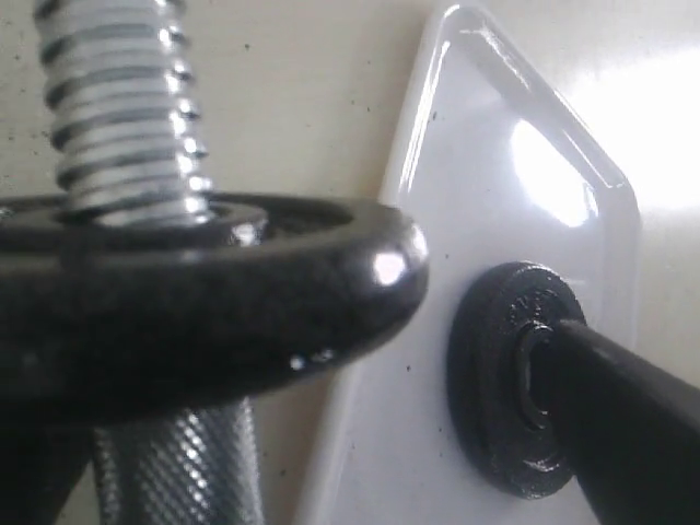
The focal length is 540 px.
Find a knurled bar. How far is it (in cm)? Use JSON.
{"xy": [181, 471], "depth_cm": 8.0}
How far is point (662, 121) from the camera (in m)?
0.38
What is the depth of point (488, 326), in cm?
20.4
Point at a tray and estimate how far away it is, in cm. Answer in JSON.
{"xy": [459, 164], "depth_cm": 22.9}
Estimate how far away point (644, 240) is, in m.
0.33
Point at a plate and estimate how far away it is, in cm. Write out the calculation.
Location: (498, 406)
Opposite edges: (503, 489), (522, 261)
Apparent size = √((522 - 503)² + (489 - 261)²) = 229 px
Actual size ≈ 8.8 cm
Distance = focal length × actual size / apparent size = 540 × 8.8 / 229 = 20.8 cm
